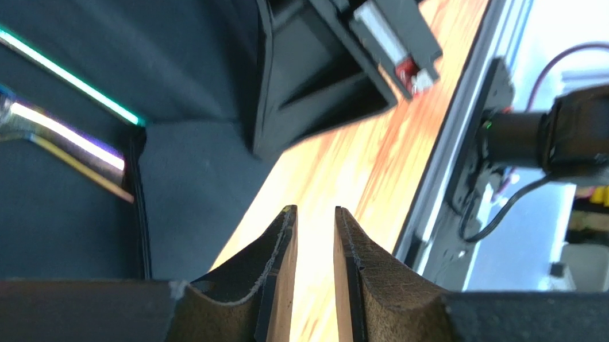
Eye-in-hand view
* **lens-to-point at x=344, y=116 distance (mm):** 178
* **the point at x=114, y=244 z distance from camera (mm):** 161
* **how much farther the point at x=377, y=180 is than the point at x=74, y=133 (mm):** 145
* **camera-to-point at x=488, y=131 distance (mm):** 393
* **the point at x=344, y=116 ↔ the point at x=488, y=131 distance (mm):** 279
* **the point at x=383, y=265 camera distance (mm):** 88
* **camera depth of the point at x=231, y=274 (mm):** 81
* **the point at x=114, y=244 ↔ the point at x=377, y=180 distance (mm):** 193
